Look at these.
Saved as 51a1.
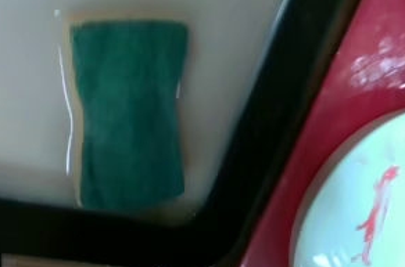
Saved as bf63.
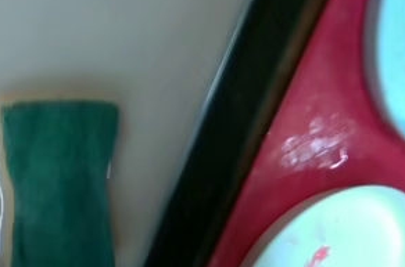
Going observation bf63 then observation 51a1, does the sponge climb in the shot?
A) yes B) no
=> A
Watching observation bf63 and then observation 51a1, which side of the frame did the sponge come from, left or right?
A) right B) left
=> B
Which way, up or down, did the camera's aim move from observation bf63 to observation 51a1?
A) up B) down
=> B
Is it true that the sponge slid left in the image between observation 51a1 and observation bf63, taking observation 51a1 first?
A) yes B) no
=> A
